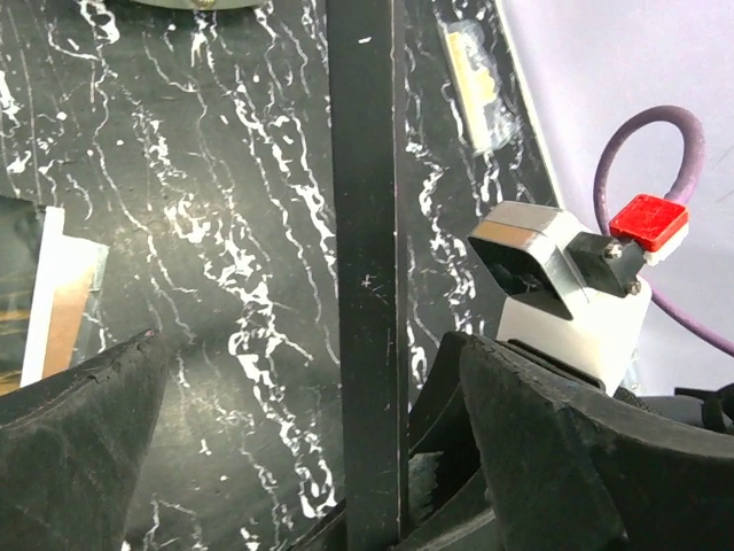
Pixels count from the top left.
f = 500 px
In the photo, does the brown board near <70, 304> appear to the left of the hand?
Yes
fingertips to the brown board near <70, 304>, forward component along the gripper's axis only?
15.9 cm
